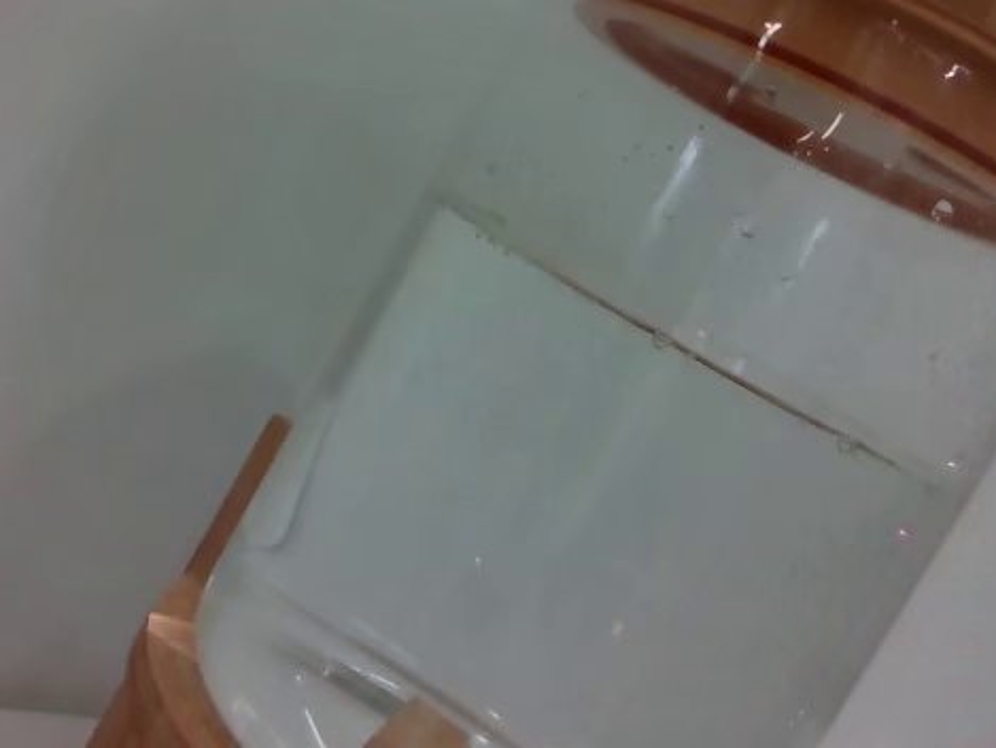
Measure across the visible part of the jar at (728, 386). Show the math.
Physical size ≈ 13.5 cm
Opposite edges: (417, 216), (957, 512)
Size in the image = √((957 − 417)² + (512 − 216)²) = 616 px
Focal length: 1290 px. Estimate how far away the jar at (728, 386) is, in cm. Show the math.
Depth = focal length × physical size / size in the image = 1290 × 13.5 / 616 = 28.3 cm
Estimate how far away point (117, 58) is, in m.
0.373
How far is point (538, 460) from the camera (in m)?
0.272
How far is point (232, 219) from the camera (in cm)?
40.8
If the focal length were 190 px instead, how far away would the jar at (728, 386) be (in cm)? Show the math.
Depth = focal length × physical size / size in the image = 190 × 13.5 / 616 = 4.2 cm
